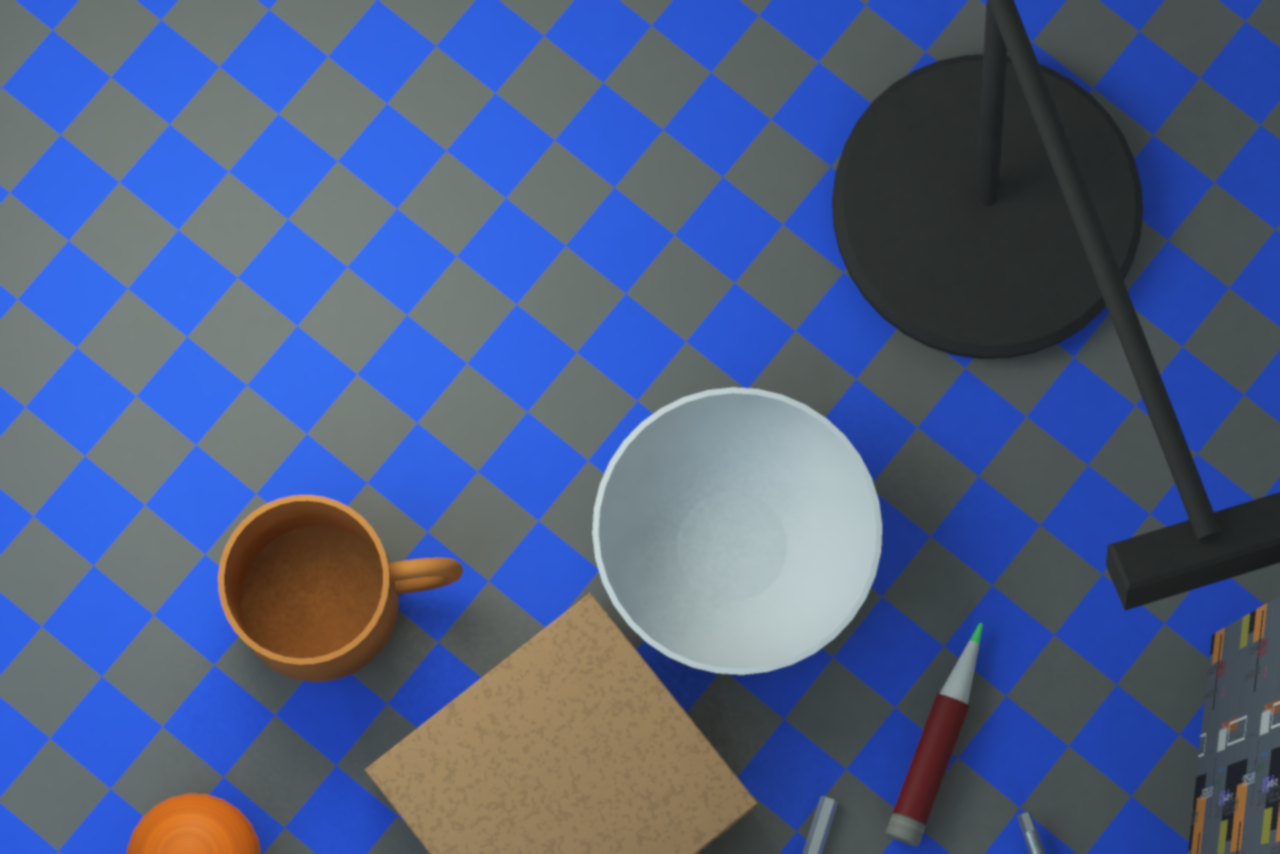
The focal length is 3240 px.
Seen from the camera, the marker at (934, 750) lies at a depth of 1.7 meters.
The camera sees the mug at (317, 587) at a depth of 1.7 meters.
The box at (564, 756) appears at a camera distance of 1.7 meters.
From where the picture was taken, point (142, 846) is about 1.7 meters away.
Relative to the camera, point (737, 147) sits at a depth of 1.8 meters.
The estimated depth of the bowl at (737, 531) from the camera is 1.7 meters.
